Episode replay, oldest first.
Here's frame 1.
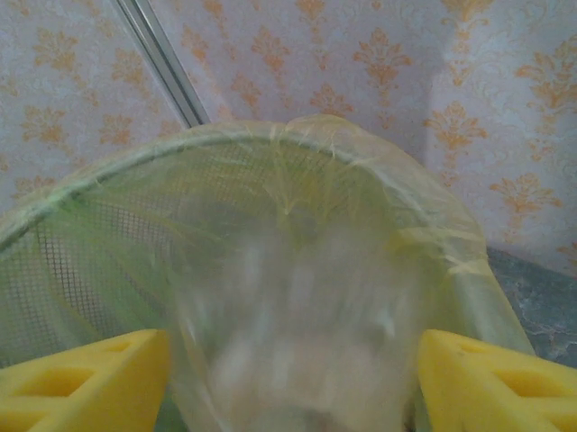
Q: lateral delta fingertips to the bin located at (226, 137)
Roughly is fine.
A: Just about 4 centimetres left.
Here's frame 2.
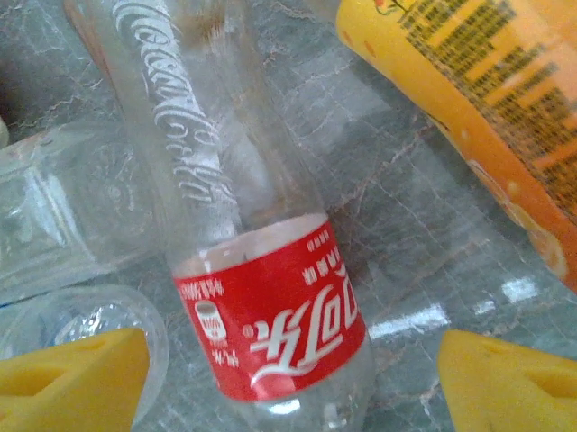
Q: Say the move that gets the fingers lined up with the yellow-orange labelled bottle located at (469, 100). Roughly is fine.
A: Slide 5 centimetres right and 6 centimetres up.
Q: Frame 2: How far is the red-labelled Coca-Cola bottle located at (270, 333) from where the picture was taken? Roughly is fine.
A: The camera is 11 centimetres from the red-labelled Coca-Cola bottle located at (270, 333).
